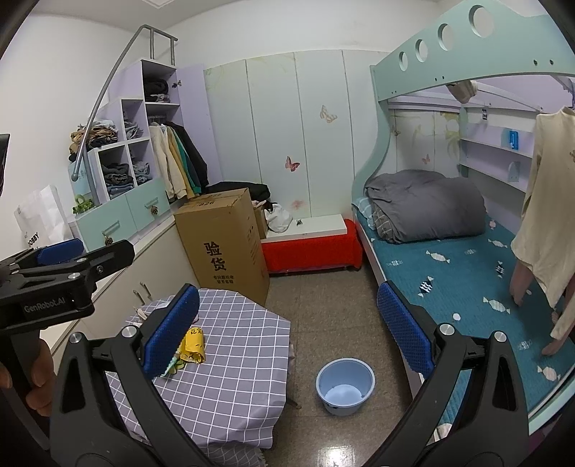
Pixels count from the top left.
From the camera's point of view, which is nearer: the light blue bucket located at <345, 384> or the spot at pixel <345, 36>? The light blue bucket located at <345, 384>
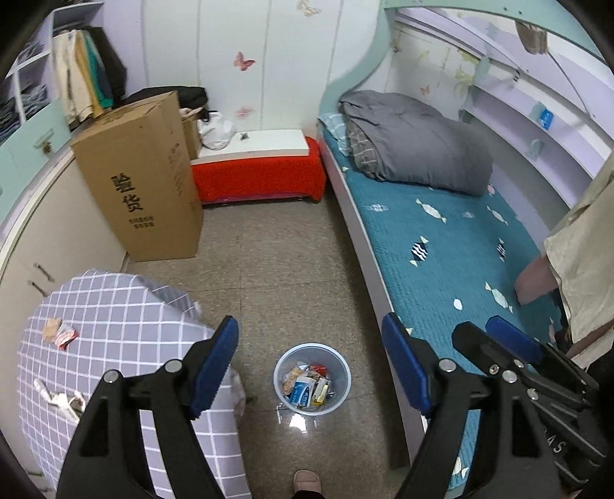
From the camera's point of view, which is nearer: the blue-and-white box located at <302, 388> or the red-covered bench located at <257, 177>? The blue-and-white box
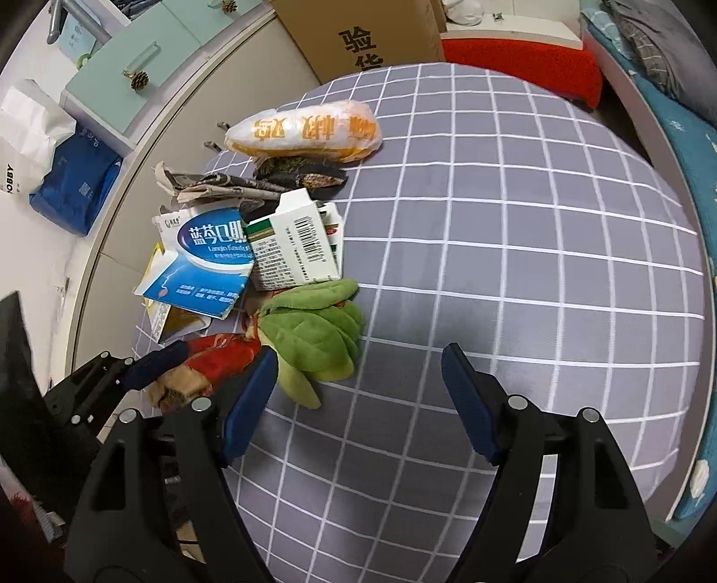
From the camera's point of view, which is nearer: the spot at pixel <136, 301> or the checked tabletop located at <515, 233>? The checked tabletop located at <515, 233>
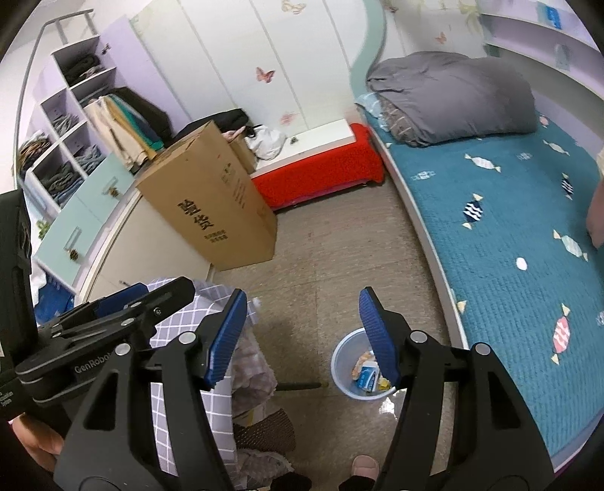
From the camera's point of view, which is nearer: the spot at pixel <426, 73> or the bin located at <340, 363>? The bin located at <340, 363>
